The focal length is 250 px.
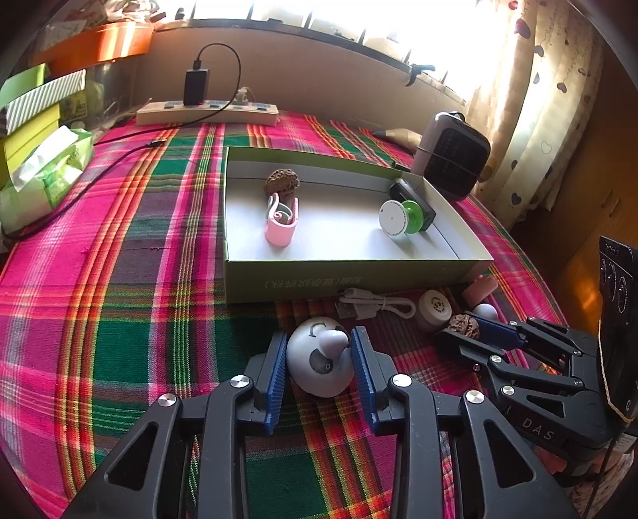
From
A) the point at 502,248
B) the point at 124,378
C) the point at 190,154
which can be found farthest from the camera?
the point at 502,248

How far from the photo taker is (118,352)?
0.310 ft

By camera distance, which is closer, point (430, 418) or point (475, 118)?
point (430, 418)

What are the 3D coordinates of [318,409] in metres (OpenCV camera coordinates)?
(0.000, 0.070, 0.112)

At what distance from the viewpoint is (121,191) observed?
0.551ft

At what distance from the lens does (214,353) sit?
116mm

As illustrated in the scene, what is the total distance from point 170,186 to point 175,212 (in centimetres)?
4.0

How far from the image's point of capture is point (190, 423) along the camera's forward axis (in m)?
0.062

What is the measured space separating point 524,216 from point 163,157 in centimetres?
120.0

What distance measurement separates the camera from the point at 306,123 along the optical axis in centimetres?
42.5

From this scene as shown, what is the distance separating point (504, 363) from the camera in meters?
0.103

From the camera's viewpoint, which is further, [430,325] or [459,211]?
[459,211]

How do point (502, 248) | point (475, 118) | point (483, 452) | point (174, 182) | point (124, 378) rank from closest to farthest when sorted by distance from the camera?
point (483, 452), point (124, 378), point (174, 182), point (502, 248), point (475, 118)

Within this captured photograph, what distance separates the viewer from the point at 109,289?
113mm

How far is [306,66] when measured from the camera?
0.431 meters

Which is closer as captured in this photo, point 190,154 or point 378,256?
point 378,256

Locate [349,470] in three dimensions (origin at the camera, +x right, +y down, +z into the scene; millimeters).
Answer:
(15, 99, 93)

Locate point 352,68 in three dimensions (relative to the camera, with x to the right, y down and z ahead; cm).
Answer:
(8.3, -50.2, 44.8)

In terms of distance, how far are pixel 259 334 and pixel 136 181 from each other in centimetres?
19.9

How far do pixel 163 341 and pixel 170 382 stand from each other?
24mm

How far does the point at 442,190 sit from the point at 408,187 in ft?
0.445

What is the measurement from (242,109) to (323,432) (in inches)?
17.04

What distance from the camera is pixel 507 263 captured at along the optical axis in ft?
0.976
